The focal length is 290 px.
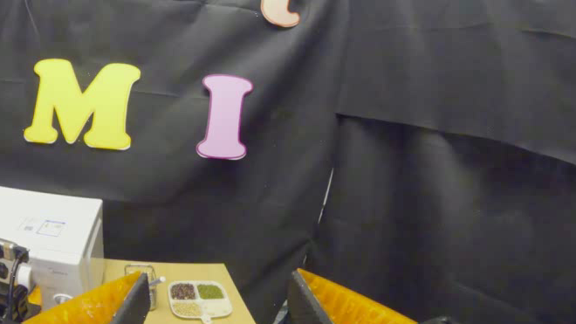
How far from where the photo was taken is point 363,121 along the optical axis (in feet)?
3.351

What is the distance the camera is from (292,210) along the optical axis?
1062 millimetres

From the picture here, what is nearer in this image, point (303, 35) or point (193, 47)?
point (193, 47)

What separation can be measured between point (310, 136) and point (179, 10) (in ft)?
2.255

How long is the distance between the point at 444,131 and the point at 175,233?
0.949 meters

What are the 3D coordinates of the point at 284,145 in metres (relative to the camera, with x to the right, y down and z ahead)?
(-0.013, -0.067, 1.005)

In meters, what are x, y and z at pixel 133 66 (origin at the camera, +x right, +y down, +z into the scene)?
(-0.460, -0.348, 0.730)

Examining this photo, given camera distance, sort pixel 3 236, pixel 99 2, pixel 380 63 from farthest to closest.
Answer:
pixel 380 63
pixel 99 2
pixel 3 236

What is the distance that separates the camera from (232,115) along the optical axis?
886 mm

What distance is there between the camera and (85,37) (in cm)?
61.8

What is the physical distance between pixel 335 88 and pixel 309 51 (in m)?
0.190

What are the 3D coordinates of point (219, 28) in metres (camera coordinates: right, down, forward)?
(-0.200, -0.508, 0.818)

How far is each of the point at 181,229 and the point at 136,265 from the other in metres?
0.296

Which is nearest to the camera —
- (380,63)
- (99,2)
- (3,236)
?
(3,236)

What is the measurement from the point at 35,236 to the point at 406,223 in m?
0.970

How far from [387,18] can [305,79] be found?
17.55 inches

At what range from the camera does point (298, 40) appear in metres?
0.937

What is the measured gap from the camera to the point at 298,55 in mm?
947

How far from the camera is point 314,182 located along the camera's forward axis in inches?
42.37

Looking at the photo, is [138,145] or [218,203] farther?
[218,203]

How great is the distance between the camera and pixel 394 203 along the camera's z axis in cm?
88.2

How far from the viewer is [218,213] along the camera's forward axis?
3.050ft
